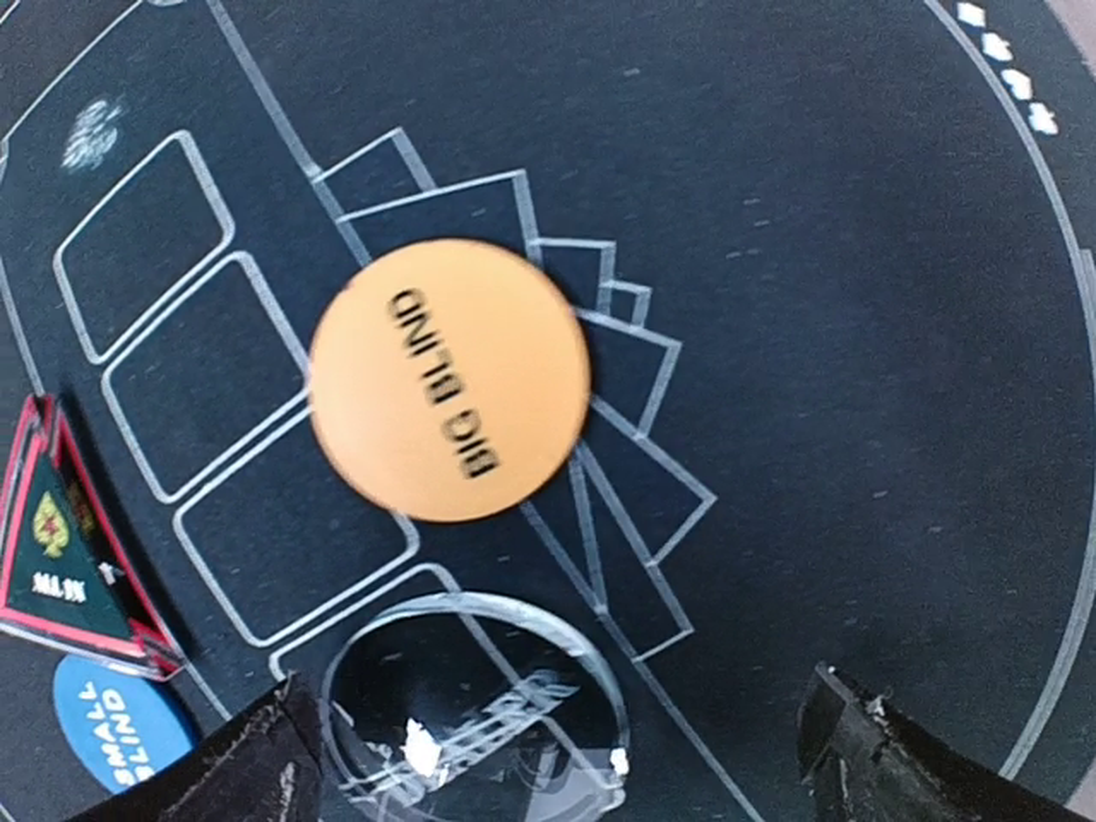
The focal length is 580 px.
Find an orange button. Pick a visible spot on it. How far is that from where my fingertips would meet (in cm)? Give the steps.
Where the fingertips would meet: at (565, 718), depth: about 9.2 cm
Orange button: at (451, 360), depth: about 9.9 cm
Ahead = object depth - fingertip depth = 9.9 - 9.2 = 0.7 cm
Right of the fingertips: about -2.0 cm
Down from the fingertips: about -6.3 cm
Total distance = sqrt(ahead^2 + right^2 + down^2) = sqrt(0.7^2 + (-2.0)^2 + (-6.3)^2) = 6.6 cm
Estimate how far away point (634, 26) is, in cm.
9.9
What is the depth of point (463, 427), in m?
0.099
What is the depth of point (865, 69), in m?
0.100
